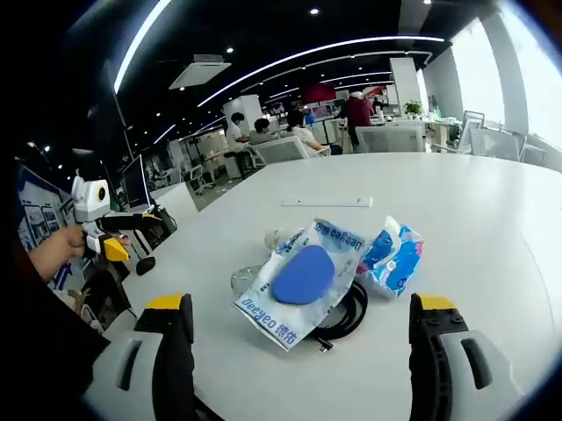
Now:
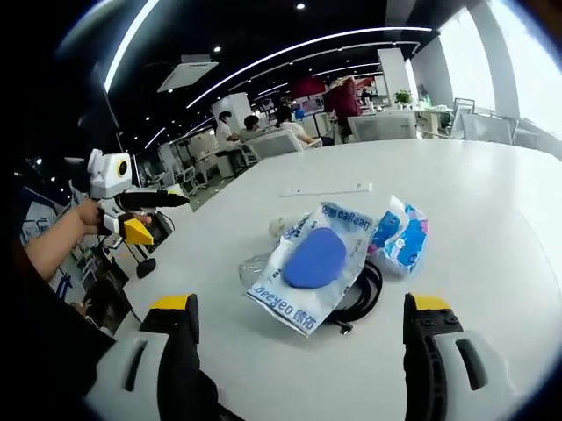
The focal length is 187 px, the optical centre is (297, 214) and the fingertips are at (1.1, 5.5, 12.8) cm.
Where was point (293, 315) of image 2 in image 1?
[275, 330]
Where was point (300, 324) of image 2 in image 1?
[281, 339]
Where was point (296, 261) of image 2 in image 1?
[284, 277]
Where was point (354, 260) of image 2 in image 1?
[341, 281]
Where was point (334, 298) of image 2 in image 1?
[317, 316]
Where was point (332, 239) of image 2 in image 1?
[322, 258]
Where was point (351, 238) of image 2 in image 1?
[341, 257]
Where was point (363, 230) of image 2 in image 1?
[354, 250]
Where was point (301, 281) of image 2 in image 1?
[287, 297]
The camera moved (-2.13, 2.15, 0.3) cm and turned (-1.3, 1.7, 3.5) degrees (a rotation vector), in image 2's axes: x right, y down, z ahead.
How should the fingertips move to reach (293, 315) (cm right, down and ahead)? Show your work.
In image 1: (275, 330)
Lens distortion: too large to triangulate
Depth ≈ 21.9 cm
Right of the camera ≈ -0.6 cm
Down from the camera ≈ 13.3 cm
Offset = (right, down, depth) - fingertips = (-0.6, 13.3, 21.9) - (1.1, 5.5, 12.8) = (-1.7, 7.8, 9.1) cm
If I closed now, would that point be between the fingertips? no
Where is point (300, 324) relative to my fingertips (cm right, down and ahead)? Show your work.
In image 1: (281, 339)
Lens distortion: too large to triangulate
Depth ≈ 21.1 cm
Right of the camera ≈ 0.4 cm
Down from the camera ≈ 14.3 cm
Offset = (right, down, depth) - fingertips = (0.4, 14.3, 21.1) - (1.1, 5.5, 12.8) = (-0.7, 8.8, 8.3) cm
If I closed now, would that point be between the fingertips? no
